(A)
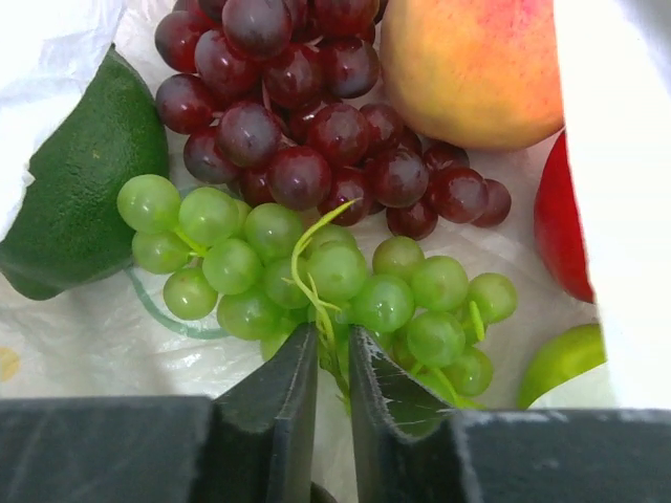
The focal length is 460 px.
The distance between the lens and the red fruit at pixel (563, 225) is 0.16 metres.
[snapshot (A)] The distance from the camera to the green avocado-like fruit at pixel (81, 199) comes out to 0.14 metres.
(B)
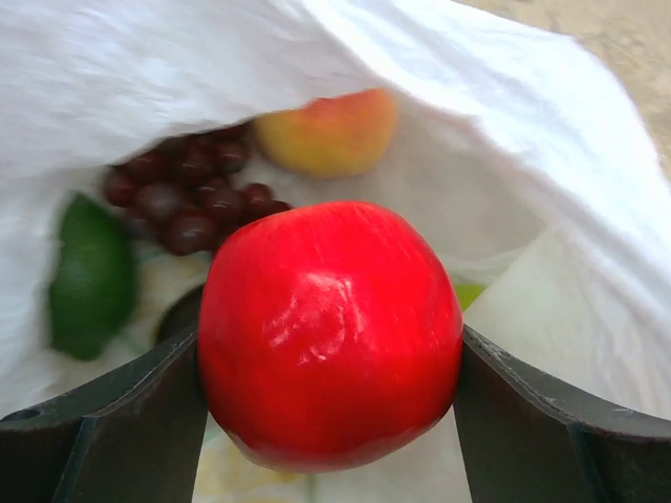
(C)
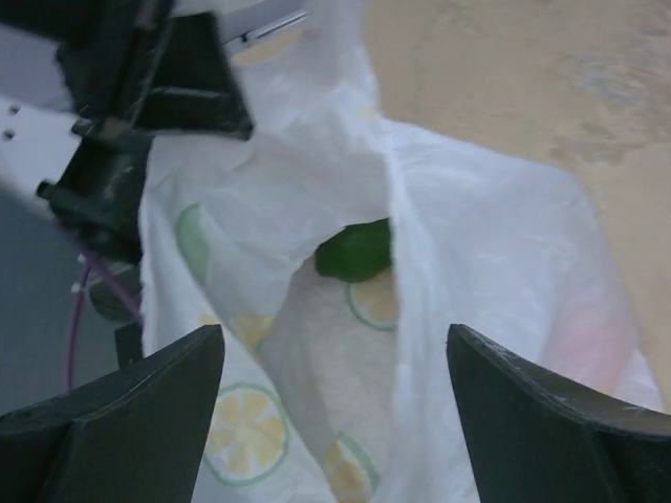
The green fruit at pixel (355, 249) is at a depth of 0.34 metres.
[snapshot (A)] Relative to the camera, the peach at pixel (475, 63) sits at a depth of 0.15 metres.
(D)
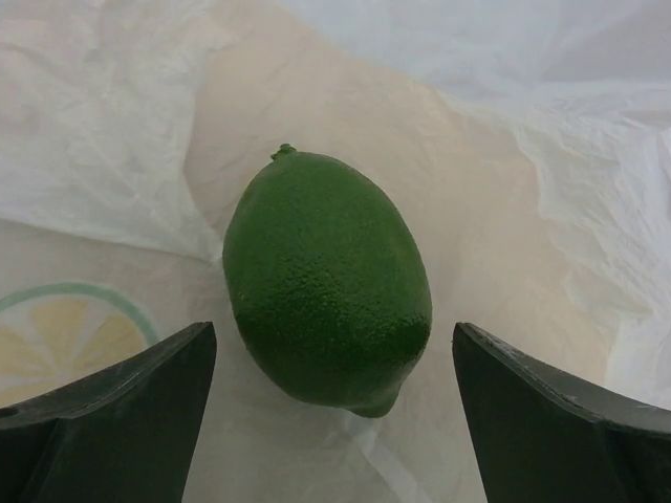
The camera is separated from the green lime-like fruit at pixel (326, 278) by 0.13 metres.
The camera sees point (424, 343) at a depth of 0.14 metres.
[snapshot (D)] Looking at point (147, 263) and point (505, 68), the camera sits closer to point (147, 263).
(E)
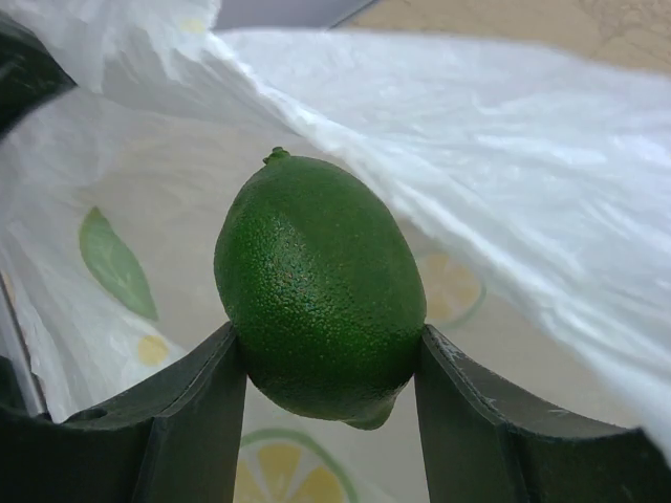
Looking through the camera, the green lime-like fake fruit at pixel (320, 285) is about 0.12 metres away.
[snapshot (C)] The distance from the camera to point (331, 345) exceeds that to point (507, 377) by 0.27 metres.
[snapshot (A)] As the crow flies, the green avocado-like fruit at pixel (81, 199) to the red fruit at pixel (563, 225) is 0.16 metres.
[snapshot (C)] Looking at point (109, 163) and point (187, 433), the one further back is point (109, 163).
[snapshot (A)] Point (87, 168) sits 0.14 metres from the camera.
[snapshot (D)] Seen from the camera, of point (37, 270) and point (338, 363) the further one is point (37, 270).
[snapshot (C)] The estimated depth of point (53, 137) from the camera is 0.29 metres.
